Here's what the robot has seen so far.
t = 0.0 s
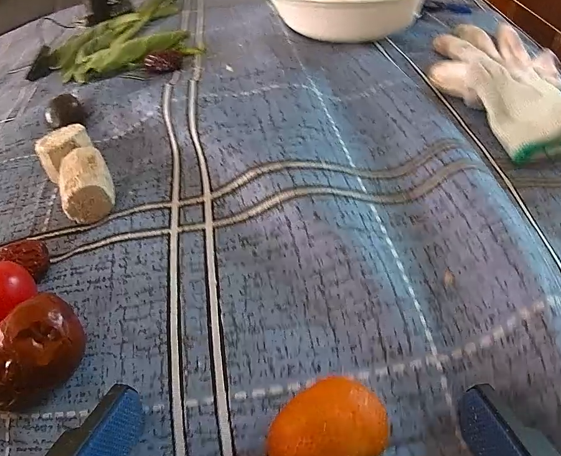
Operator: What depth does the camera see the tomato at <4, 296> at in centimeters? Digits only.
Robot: 10.9
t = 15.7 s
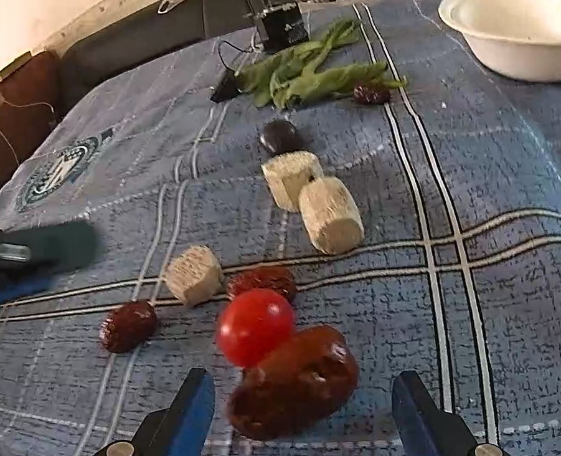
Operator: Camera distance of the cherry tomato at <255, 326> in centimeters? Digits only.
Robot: 13.0
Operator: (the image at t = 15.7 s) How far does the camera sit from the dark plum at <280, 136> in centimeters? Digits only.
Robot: 23.5
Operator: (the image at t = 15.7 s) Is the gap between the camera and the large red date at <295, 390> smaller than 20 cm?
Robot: yes
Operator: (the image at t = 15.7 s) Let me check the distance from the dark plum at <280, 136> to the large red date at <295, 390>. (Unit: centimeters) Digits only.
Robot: 16.5
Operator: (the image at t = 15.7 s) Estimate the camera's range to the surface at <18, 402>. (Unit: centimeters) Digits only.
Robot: 17.1
